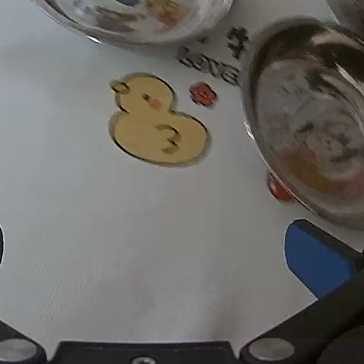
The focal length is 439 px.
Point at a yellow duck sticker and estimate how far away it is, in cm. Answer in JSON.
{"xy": [156, 127], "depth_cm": 28.0}
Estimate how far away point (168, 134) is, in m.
0.28
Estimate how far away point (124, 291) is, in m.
0.23
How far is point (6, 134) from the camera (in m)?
0.26
